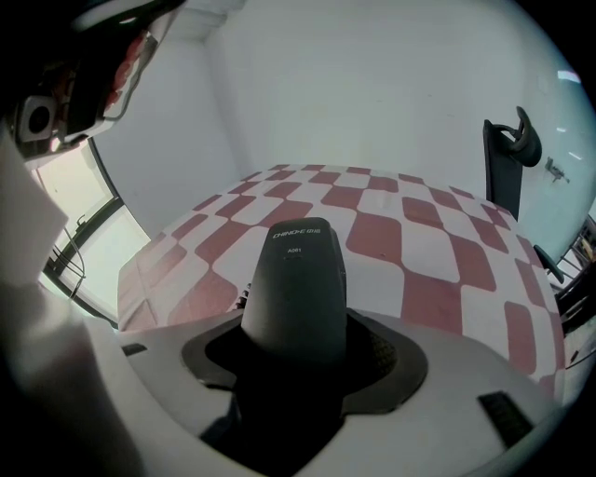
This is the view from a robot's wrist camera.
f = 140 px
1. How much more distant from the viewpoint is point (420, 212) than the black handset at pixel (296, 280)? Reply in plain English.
9.1 cm more distance.
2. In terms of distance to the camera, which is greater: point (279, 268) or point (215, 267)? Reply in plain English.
The farther one is point (215, 267).
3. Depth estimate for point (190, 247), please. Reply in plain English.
Roughly 20.4 cm from the viewpoint.
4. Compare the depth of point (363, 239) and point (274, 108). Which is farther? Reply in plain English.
Point (274, 108) is farther.
